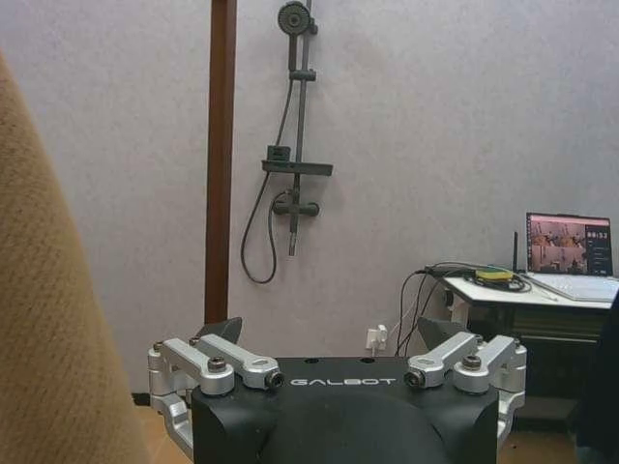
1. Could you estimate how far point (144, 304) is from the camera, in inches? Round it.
about 65 in
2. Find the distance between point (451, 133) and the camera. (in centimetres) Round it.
about 157 cm
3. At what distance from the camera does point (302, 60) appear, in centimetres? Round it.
about 149 cm
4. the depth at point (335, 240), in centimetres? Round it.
about 162 cm
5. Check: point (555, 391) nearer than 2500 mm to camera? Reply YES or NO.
YES
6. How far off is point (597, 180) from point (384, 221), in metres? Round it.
about 0.91 m
